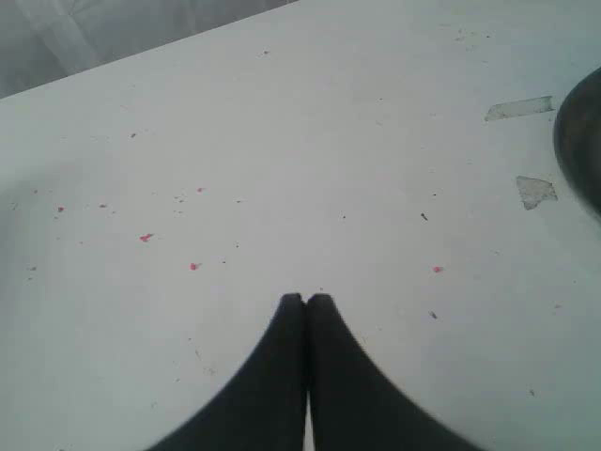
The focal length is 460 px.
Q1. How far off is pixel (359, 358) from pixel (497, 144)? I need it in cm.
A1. ~30.5 centimetres

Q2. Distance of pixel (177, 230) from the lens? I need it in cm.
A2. ~36.6 centimetres

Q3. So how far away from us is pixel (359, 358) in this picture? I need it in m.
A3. ~0.085 metres

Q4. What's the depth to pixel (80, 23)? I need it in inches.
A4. ~29.8 inches

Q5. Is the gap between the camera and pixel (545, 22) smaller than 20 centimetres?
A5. no

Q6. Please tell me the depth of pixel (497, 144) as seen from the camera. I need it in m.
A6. ~0.348 metres

